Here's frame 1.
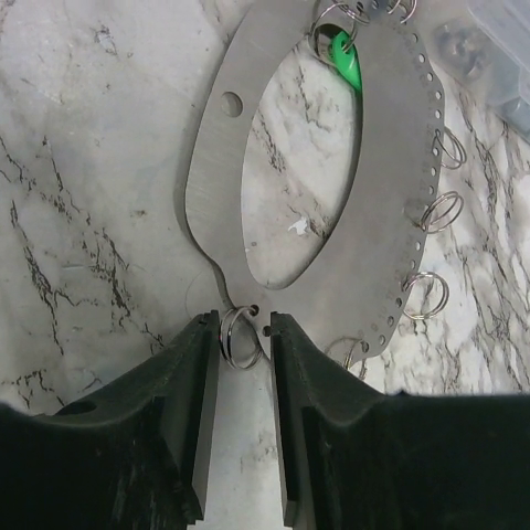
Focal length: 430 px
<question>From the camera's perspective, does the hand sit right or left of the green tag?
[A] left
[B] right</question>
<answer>A</answer>
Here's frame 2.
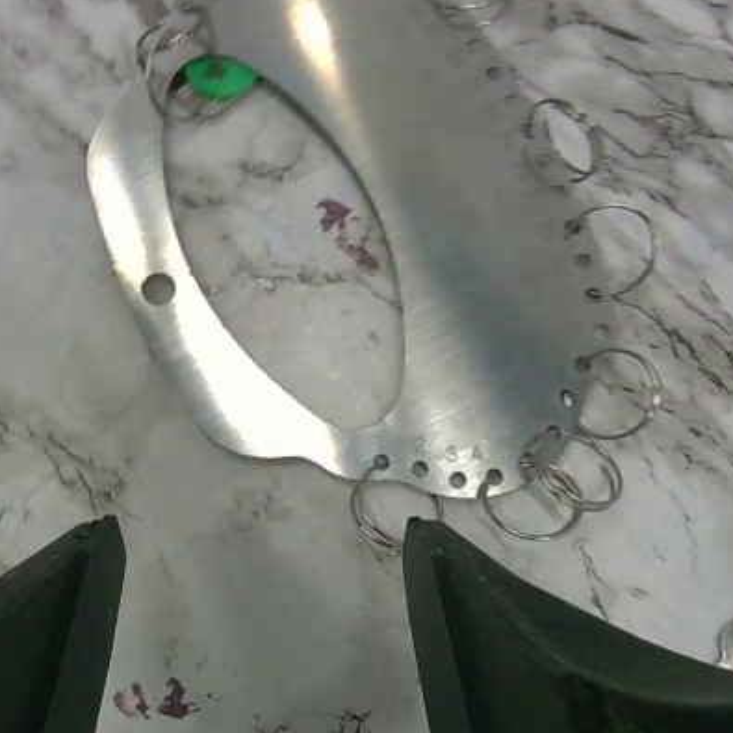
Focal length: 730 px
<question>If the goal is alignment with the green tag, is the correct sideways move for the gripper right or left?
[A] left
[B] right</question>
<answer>A</answer>
